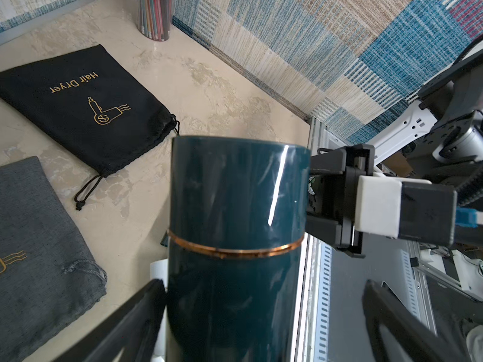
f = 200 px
Input: Give me the fingertip distance to the grey pouch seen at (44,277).
Output: 37.5 centimetres
